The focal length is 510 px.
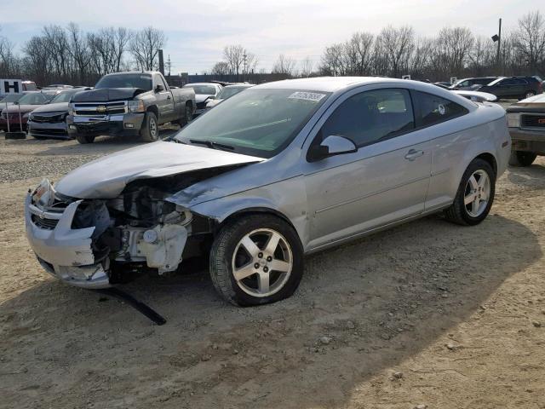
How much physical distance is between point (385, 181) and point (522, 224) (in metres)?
2.07

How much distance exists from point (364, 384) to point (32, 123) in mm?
15306

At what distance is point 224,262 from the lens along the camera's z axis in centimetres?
343

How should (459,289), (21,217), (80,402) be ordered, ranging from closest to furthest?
(80,402) → (459,289) → (21,217)

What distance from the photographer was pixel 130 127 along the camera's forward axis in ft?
43.4

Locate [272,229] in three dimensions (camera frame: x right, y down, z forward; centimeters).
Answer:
(0, 18, 359)

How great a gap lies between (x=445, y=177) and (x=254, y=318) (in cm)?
247

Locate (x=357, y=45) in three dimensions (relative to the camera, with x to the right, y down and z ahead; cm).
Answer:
(1164, -2182, 7062)

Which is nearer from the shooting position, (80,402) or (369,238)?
(80,402)

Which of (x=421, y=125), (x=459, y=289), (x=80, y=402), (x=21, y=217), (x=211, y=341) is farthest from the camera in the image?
(x=21, y=217)

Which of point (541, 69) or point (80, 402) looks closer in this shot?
point (80, 402)

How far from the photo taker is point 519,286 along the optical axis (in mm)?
3891

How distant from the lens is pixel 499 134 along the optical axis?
17.9 ft

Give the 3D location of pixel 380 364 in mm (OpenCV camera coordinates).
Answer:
(614, 910, 2928)

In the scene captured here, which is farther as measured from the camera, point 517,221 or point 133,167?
point 517,221

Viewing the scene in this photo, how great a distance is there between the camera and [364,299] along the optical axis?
12.3 feet

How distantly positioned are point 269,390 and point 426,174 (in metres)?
2.72

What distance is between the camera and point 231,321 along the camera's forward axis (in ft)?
11.3

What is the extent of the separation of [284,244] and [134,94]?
35.6ft

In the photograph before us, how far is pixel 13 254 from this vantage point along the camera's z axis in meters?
4.94

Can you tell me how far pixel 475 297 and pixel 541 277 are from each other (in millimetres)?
733

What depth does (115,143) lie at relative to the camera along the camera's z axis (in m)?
14.5

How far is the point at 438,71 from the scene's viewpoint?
239 feet
